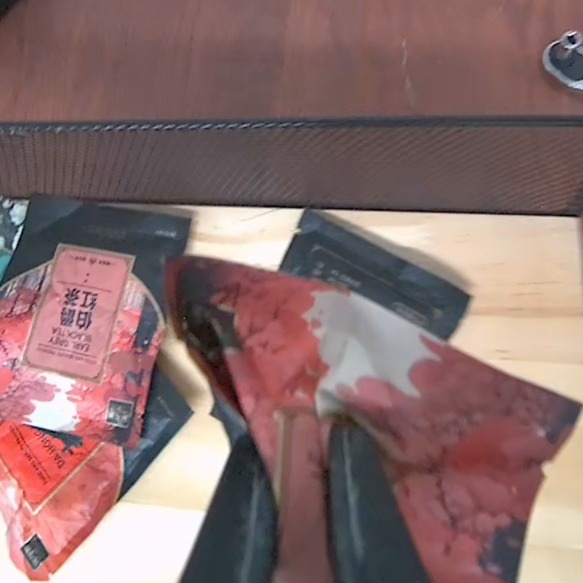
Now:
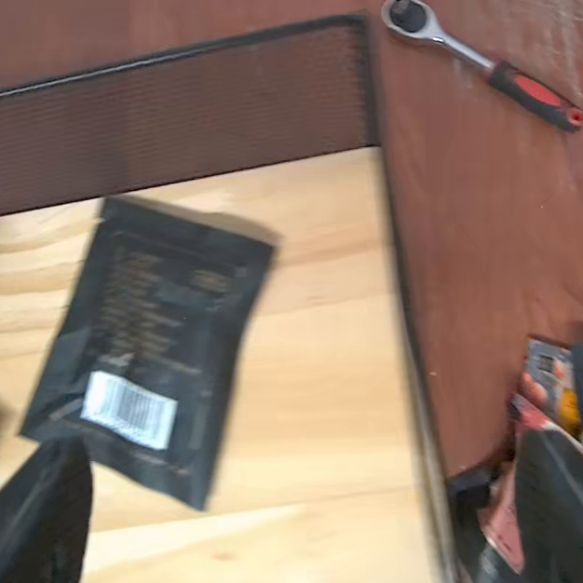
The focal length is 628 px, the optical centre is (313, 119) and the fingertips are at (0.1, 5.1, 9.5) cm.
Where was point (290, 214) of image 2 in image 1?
[485, 265]
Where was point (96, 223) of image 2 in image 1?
[295, 233]
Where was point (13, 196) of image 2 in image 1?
[219, 191]
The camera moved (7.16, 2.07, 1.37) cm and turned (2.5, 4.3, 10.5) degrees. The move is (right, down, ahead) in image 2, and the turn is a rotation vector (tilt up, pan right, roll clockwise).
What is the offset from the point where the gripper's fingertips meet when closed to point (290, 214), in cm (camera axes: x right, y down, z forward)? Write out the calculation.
Match in image 1: (485, 265)
Lens distortion: small
Corrected for the turn = (485, 265) rotated by (-2.5, -4.3, -10.5) degrees = (463, 262)
Disparity in x = 463 − 290 = 173 px
Pixels from centre = 463 − 313 = 150 px
Depth = (focal length × move right − pixels from centre × move ahead) ÷ disparity = (628 × 7.16 − 150 × 1.37) ÷ 173 = (4496.48 − 205.5) ÷ 173 = 4290.98 ÷ 173 = 24.8 cm
Right of the camera ≈ -0.9 cm
Down from the camera ≈ 3.5 cm
From the fingertips = (right, down, depth) − fingertips = (-0.9, 3.5, 24.8) − (0.1, 5.1, 9.5) = (-1.0, -1.6, 15.3) cm
Is that point where the fingertips would close? no
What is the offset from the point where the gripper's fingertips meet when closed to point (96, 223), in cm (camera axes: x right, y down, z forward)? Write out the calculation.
Match in image 1: (295, 233)
Lens distortion: small
Corrected for the turn = (295, 233) rotated by (-2.5, -4.3, -10.5) degrees = (271, 268)
Disparity in x = 271 − 96 = 175 px
Pixels from centre = 271 − 313 = -42 px
Depth = (focal length × move right − pixels from centre × move ahead) ÷ disparity = (628 × 7.16 − (-42) × 1.37) ÷ 175 = (4496.48 − (-57.54)) ÷ 175 = 4554.02 ÷ 175 = 26.0 cm
Right of the camera ≈ -9.0 cm
Down from the camera ≈ 4.0 cm
From the fingertips = (right, down, depth) − fingertips = (-9.0, 4.0, 26.0) − (0.1, 5.1, 9.5) = (-9.1, -1.1, 16.5) cm
Is that point where the fingertips would close? no
